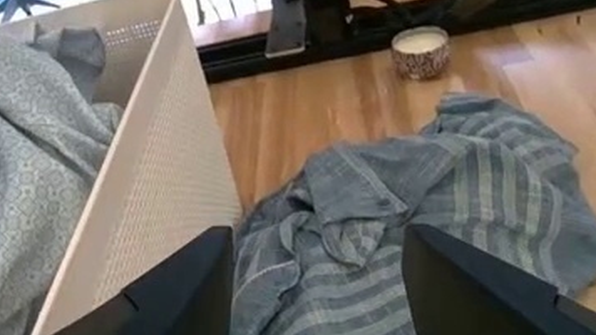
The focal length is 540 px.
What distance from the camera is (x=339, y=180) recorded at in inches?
15.31

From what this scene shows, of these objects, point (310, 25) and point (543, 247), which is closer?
point (543, 247)

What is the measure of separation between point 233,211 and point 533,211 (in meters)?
0.243

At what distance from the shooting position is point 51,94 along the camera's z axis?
31.0 centimetres

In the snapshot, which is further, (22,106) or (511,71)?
(511,71)

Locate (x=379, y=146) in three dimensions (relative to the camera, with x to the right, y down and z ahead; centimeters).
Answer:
(6.2, -1.6, 42.6)

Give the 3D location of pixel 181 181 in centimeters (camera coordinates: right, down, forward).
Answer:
(-7.6, 0.9, 34.8)

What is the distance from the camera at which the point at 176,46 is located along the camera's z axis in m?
0.367

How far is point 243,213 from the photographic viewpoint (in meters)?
0.533

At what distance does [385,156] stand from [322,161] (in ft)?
0.155

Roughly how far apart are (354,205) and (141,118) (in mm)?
158

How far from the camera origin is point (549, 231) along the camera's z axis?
1.208ft

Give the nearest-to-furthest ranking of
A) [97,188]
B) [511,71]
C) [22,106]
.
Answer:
[97,188] < [22,106] < [511,71]

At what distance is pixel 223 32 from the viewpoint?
2.704 feet

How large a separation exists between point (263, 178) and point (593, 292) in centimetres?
30.7

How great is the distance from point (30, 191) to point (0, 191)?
0.017m

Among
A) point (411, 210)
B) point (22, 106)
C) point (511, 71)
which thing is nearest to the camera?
point (22, 106)

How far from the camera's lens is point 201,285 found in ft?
0.255

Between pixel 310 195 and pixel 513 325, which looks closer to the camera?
pixel 513 325

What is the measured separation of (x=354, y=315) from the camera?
34.2cm

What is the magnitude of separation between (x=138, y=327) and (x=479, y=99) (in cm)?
50.9

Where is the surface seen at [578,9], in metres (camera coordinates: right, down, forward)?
(0.333, -0.189, 0.667)

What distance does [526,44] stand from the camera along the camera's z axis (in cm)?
64.0
